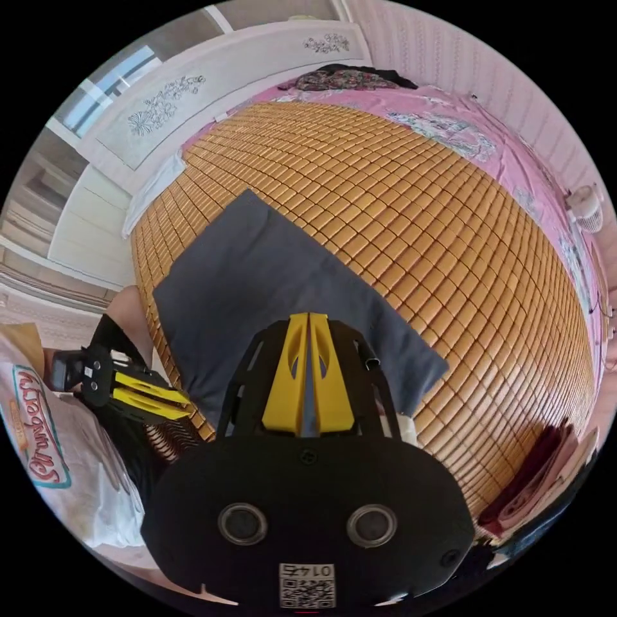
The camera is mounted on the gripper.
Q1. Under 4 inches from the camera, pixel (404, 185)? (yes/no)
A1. no

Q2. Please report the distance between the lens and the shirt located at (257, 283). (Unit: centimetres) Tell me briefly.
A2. Measured from the camera, the shirt located at (257, 283) is 26.6 centimetres away.

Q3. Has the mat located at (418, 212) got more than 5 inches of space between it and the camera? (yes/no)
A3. yes

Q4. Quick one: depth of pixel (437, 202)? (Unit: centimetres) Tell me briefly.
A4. Pixel (437, 202) sits 23.3 centimetres from the camera.

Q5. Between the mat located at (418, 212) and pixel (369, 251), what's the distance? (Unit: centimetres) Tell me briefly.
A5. As the crow flies, the mat located at (418, 212) to pixel (369, 251) is 12.2 centimetres.

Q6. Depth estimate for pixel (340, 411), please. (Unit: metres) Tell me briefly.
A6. Relative to the camera, pixel (340, 411) sits at a depth of 0.061 metres.

